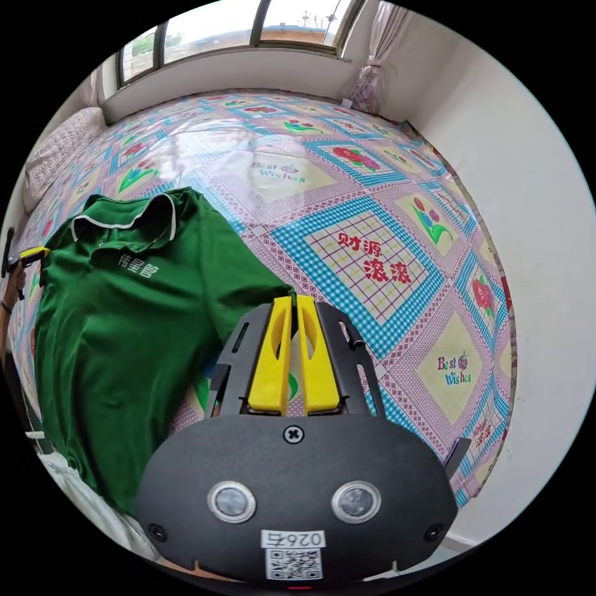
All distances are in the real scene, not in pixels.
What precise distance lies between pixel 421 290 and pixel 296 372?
31.1 cm

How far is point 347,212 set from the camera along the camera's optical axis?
0.352 m

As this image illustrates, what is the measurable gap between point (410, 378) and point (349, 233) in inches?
11.94

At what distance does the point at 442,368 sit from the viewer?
0.906 ft

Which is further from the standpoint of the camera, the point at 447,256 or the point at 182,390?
the point at 447,256

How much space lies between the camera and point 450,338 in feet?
0.983

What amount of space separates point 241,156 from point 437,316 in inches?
25.48

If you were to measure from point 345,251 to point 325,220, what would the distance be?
0.265 feet

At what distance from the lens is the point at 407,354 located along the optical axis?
272mm

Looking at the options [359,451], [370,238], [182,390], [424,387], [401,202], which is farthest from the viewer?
[401,202]

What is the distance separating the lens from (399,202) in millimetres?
408

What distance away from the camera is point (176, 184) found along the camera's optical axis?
313 mm

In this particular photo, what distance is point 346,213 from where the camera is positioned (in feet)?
1.151

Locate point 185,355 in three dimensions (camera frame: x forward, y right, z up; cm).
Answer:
(19.9, -15.3, -7.3)

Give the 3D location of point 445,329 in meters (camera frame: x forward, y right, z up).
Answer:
(0.304, 0.329, -0.063)

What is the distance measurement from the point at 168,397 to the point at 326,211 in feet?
1.424

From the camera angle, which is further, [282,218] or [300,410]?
[282,218]

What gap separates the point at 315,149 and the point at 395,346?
0.601 metres

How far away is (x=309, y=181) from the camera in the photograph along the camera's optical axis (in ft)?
1.211

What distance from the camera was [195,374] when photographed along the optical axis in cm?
21.3

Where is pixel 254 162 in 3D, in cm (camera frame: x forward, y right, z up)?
(36.9, -11.6, 36.6)

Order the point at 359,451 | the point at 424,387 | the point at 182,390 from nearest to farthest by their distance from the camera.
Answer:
the point at 359,451 → the point at 182,390 → the point at 424,387

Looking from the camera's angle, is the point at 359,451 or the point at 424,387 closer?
the point at 359,451
